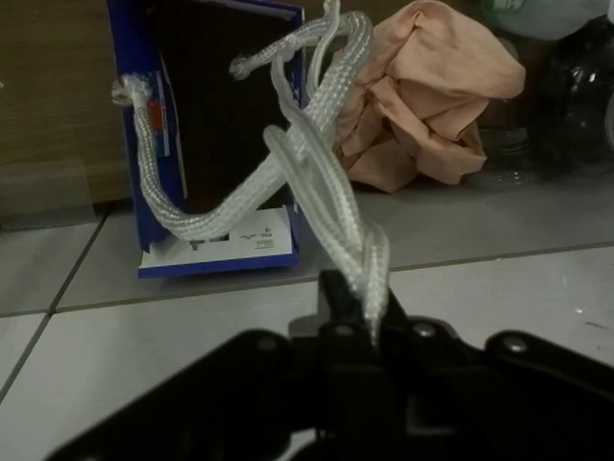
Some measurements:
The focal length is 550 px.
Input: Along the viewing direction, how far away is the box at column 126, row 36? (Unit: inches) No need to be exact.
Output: 18 inches
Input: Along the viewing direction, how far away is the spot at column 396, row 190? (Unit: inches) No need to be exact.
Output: 29 inches
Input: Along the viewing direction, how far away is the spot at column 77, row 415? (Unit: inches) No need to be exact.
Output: 15 inches
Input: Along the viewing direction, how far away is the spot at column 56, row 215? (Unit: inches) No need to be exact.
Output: 29 inches
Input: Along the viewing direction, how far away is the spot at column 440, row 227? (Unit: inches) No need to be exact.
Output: 25 inches
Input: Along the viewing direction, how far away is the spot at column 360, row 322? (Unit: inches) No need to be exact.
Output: 5 inches
